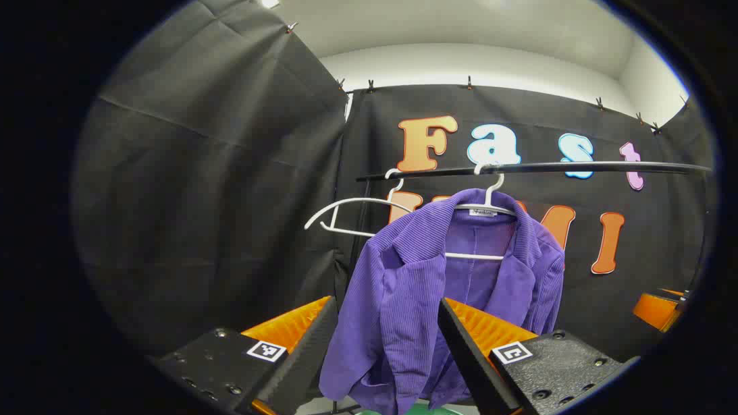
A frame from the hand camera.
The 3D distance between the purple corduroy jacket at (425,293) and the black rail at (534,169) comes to 297 mm.
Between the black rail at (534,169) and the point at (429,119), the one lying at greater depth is the point at (429,119).
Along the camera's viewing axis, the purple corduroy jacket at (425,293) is 298 mm out.
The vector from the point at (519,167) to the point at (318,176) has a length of 862 mm.
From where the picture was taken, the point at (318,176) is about 998 mm away.
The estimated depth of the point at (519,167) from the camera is 304 mm.
